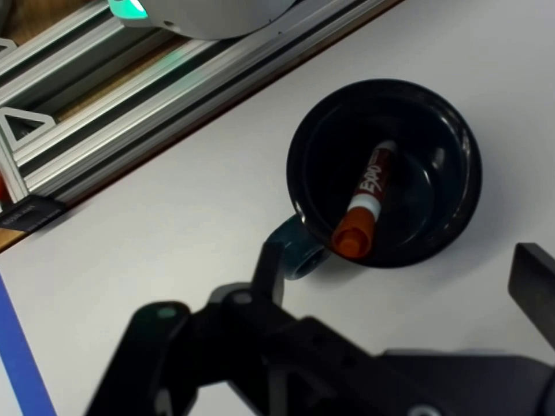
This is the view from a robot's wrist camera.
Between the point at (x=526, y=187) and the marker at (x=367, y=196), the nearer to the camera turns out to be the marker at (x=367, y=196).
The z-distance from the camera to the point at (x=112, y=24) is 33.5 centimeters.
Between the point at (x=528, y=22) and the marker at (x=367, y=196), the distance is 21.6 centimeters.
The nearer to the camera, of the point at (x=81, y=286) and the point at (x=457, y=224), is the point at (x=457, y=224).
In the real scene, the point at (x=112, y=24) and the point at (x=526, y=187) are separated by 33.0 centimeters, point to point.
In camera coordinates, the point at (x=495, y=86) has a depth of 30.6 centimeters.
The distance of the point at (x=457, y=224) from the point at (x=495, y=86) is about 15.7 centimeters.
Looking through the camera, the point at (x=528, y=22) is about 31.0 centimeters away.
